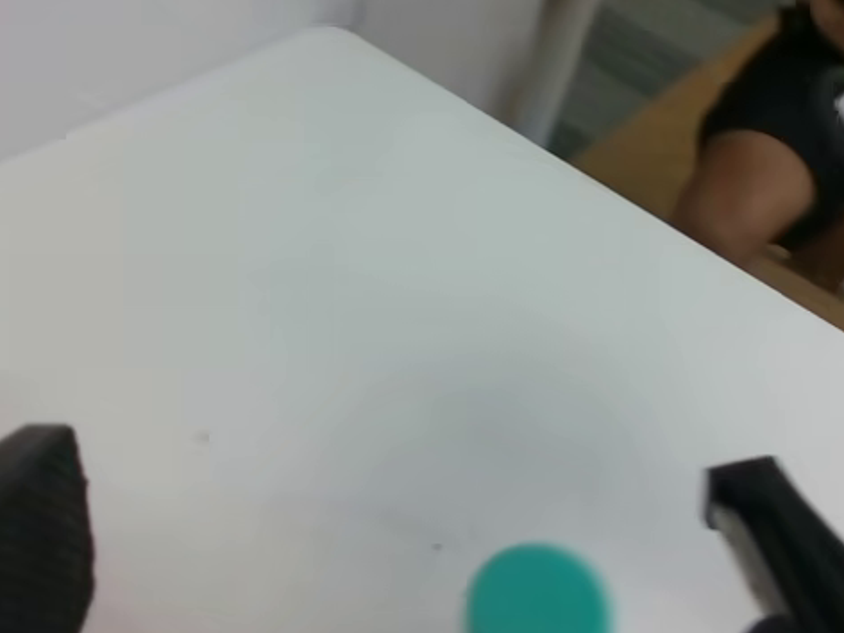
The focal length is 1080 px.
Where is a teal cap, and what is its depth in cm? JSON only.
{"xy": [540, 605], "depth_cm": 14.5}
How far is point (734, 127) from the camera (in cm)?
106.5
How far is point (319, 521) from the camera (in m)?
0.491
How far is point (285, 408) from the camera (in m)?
0.534
